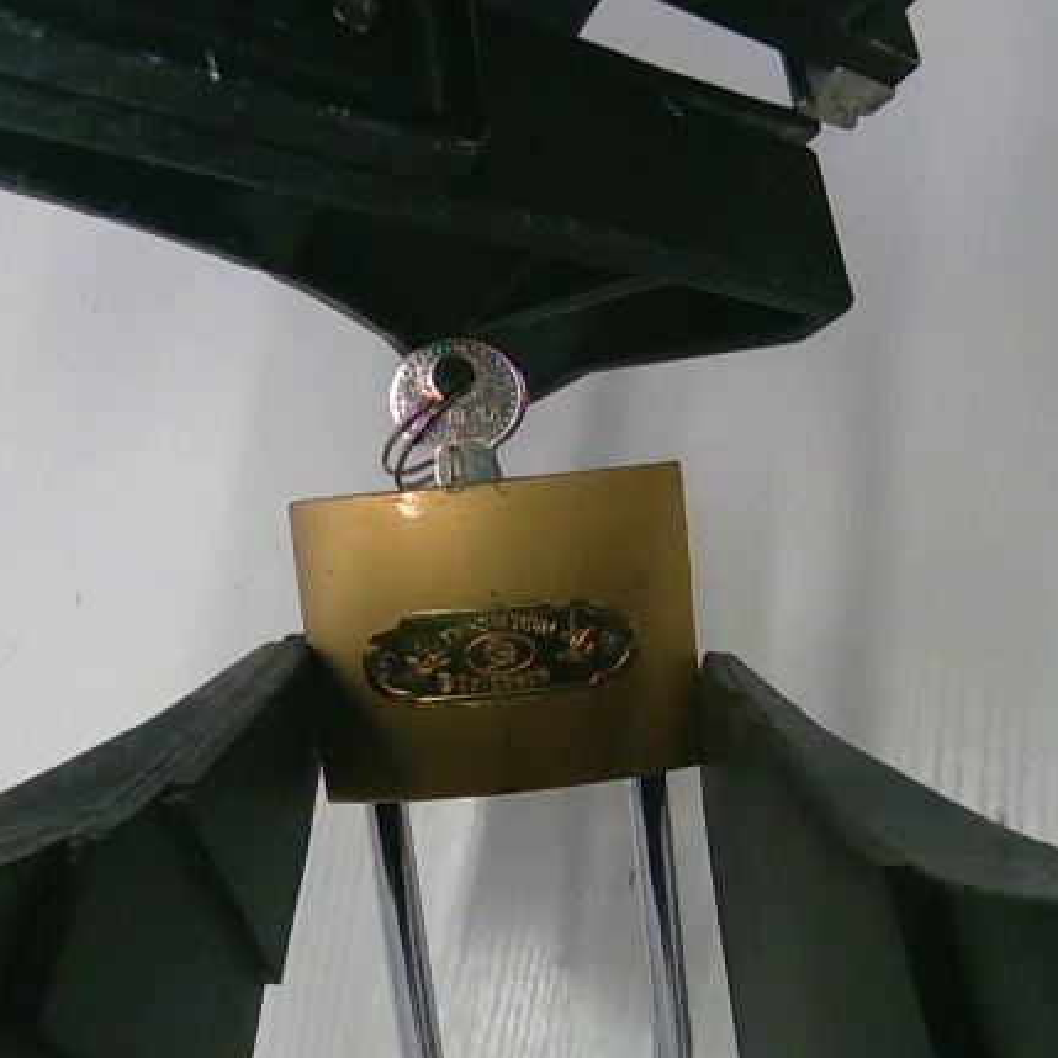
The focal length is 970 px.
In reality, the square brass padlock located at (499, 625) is 5.3 centimetres wide.
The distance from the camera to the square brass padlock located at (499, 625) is 13.4 centimetres.
